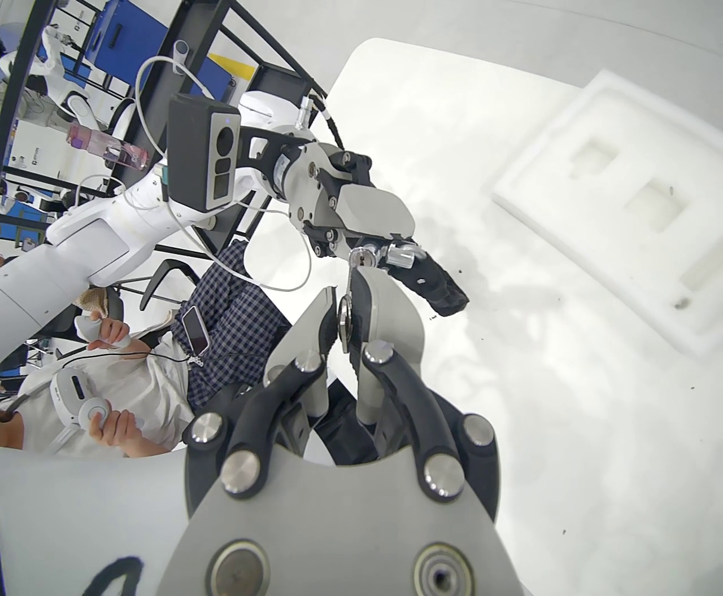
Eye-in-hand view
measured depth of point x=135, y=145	92.4 centimeters
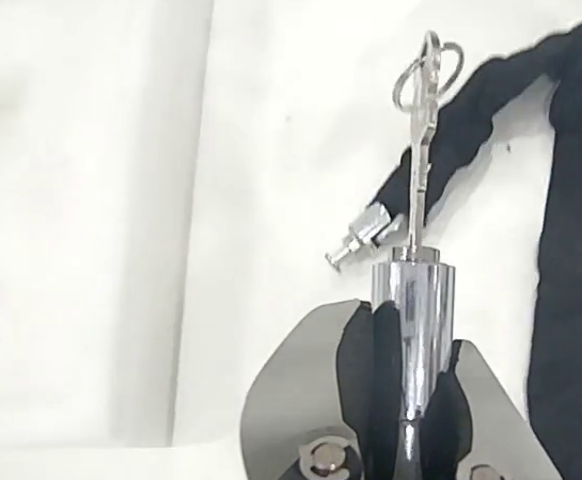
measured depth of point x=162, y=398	24.4 centimeters
